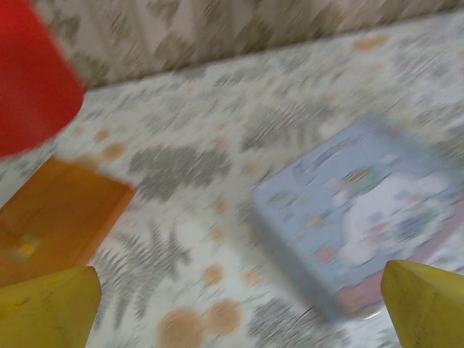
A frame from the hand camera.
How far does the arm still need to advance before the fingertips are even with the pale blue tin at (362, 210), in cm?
12.8 cm
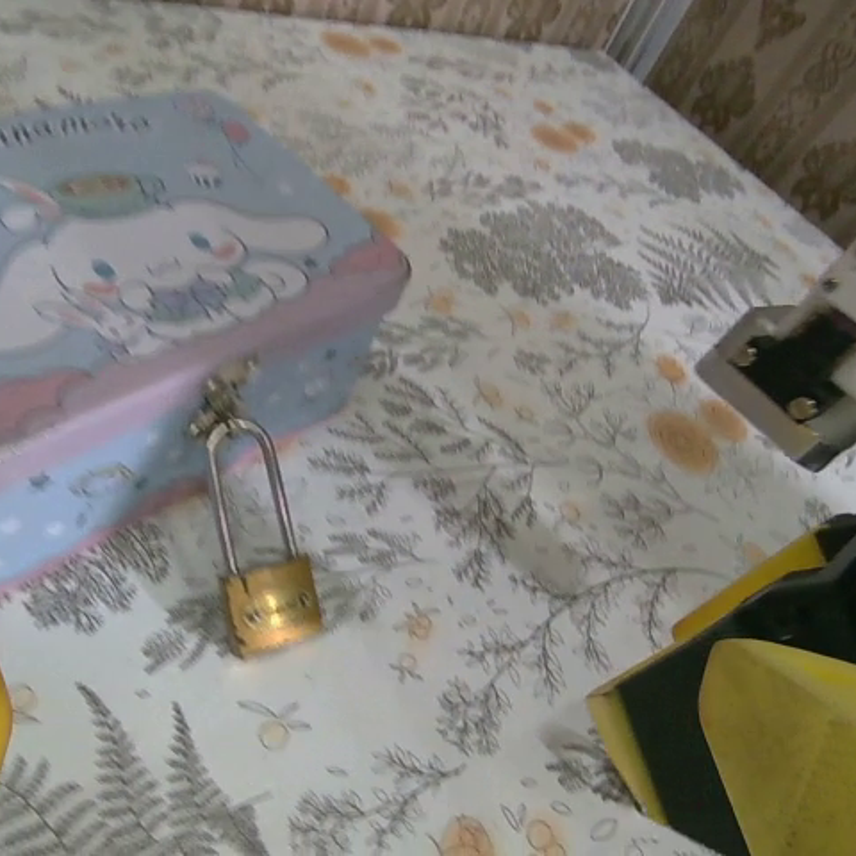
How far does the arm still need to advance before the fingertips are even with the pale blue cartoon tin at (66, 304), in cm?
11.9 cm
